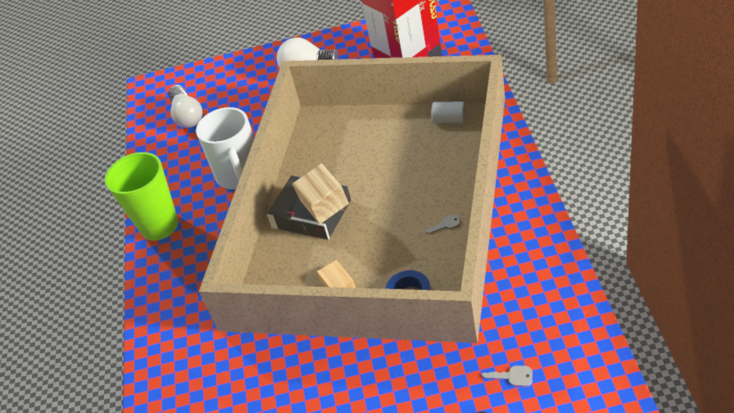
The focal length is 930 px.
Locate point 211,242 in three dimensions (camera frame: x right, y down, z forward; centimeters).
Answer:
(-19.6, 4.6, 117.9)

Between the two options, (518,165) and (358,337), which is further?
(518,165)

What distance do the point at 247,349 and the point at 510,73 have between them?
163.7 centimetres

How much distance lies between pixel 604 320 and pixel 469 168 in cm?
28.2

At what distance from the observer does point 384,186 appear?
46.85 inches

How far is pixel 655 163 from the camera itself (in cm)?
164.8

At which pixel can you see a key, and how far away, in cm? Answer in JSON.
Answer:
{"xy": [514, 376], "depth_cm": 96.8}

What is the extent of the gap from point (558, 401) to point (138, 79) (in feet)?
2.760

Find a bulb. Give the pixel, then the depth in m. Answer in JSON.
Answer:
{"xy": [184, 107], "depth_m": 1.311}

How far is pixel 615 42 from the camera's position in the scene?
252.9 centimetres

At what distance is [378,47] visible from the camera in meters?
1.332

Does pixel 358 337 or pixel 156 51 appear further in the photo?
pixel 156 51

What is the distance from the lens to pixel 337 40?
142.6cm

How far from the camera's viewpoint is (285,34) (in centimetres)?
282.1

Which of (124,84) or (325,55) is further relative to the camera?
(124,84)

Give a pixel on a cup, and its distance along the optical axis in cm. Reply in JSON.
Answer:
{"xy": [146, 201], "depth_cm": 113.9}

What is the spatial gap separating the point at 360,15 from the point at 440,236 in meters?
1.814

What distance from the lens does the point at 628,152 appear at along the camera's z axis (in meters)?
2.241

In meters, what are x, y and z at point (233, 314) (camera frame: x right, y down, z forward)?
(-0.149, 0.121, 1.047)

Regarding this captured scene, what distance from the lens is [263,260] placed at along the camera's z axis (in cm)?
113.9

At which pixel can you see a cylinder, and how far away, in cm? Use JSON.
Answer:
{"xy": [448, 112], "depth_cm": 123.0}
